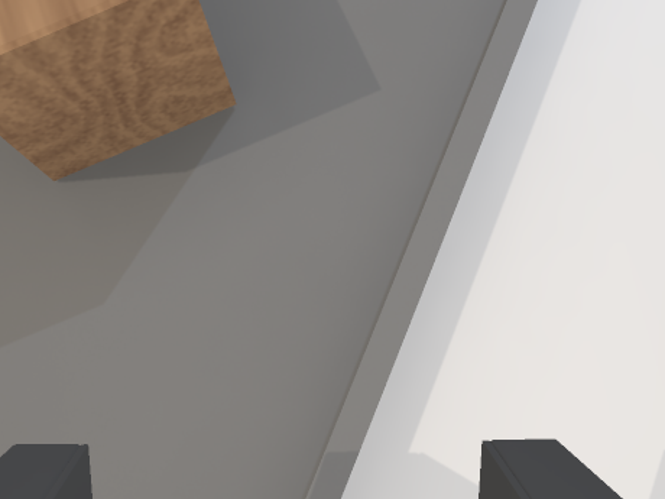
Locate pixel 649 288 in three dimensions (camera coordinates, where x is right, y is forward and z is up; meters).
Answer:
(0.077, 0.165, -0.010)

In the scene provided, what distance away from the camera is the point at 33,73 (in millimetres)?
135

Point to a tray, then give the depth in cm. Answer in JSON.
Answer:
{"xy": [159, 269], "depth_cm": 16.8}

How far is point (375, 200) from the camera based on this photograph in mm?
171

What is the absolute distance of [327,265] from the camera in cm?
16.7

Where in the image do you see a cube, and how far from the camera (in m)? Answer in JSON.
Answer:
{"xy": [67, 41], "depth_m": 0.131}

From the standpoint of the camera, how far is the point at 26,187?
176mm

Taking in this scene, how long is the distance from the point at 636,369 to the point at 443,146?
0.234 ft

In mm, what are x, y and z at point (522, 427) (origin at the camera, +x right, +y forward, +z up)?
(45, 157, -42)

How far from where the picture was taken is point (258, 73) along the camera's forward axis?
0.598ft

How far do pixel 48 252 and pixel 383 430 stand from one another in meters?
0.10

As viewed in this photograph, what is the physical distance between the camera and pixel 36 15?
0.13m

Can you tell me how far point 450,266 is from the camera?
0.17 m

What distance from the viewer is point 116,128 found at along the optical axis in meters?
0.17
